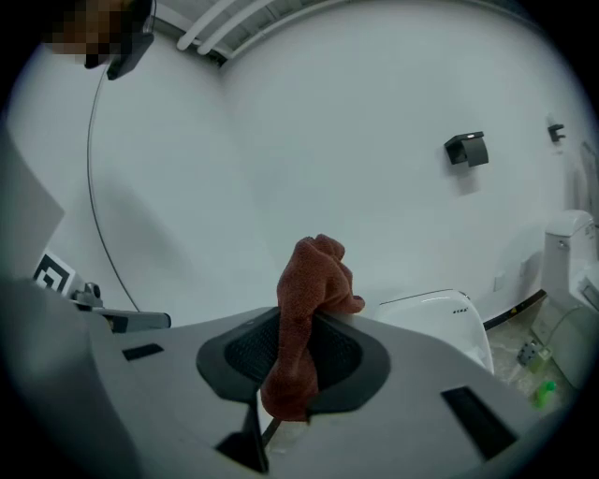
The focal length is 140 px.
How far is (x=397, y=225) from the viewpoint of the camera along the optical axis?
54.1cm

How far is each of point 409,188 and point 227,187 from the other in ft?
2.734

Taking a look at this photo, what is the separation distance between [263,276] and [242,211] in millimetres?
357

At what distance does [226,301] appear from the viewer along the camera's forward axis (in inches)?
20.02

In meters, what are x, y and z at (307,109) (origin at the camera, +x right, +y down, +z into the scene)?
(0.037, -0.630, 0.553)

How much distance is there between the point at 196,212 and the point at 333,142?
2.157ft

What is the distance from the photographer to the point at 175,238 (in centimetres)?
39.7

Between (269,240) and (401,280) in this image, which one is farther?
(269,240)

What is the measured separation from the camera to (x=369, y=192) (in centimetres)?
55.8

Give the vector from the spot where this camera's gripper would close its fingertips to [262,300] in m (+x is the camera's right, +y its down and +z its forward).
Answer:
(-0.183, 0.267, 0.565)

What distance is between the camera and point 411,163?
17.91 inches

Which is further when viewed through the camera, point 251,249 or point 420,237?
point 251,249

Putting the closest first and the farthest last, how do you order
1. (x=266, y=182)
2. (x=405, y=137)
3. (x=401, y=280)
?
(x=405, y=137) < (x=401, y=280) < (x=266, y=182)

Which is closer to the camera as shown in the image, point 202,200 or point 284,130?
point 202,200

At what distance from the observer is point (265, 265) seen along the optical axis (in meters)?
0.752

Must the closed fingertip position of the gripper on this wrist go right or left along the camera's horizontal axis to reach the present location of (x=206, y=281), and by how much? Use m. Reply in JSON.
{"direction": "left", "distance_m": 0.344}

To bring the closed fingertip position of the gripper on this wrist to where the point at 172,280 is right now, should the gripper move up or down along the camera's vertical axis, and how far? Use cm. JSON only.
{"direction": "down", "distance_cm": 8.5}

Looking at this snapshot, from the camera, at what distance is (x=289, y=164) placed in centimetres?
66.1

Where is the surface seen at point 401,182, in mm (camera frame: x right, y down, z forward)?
(423, -231, 495)

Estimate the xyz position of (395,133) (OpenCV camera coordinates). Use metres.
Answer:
(0.402, -0.440, 0.445)

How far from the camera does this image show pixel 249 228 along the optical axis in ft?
2.347

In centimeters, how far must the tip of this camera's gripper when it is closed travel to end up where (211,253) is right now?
53.1

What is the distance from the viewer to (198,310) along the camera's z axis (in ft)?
1.312

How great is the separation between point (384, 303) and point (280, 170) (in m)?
0.872

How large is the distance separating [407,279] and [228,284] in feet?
2.648

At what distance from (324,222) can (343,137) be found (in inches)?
15.71

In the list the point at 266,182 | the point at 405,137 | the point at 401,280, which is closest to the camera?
the point at 405,137
